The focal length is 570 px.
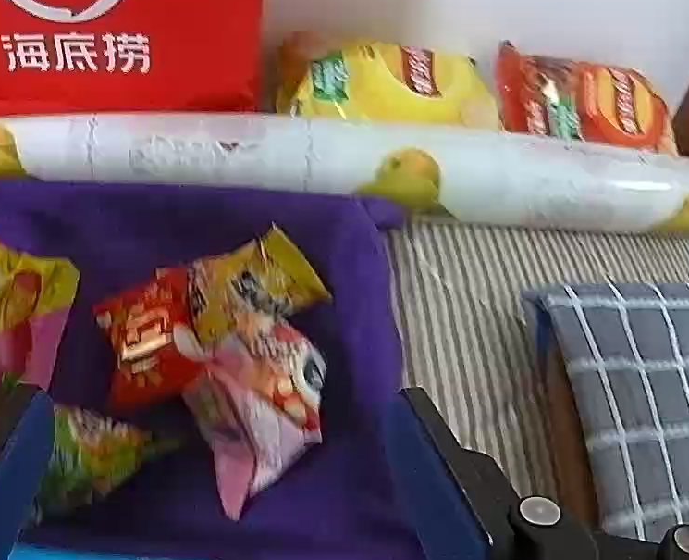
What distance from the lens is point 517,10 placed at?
0.435m

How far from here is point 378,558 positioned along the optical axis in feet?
0.701

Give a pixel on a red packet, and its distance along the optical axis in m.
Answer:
(150, 340), 0.253 m

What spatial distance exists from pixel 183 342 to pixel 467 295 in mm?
185

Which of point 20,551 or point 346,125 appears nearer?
point 20,551

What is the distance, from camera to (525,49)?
466 mm

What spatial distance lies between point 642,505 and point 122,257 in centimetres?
31.6

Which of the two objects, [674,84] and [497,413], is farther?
[674,84]

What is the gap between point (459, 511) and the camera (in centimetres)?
8.5

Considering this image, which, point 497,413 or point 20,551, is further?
point 497,413

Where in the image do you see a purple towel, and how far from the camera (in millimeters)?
(302, 534), 228 millimeters

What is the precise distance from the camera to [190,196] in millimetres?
312

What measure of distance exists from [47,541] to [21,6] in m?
0.278

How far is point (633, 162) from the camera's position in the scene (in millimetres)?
369

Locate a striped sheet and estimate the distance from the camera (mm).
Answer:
[441, 284], 356 mm

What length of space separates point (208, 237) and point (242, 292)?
0.070 meters

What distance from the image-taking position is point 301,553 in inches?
8.30

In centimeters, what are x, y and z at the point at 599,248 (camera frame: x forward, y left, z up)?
(41.0, -19.9, 2.1)

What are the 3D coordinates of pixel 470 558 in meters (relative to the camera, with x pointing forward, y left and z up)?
(0.078, -0.021, -0.042)

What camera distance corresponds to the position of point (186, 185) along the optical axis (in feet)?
1.021
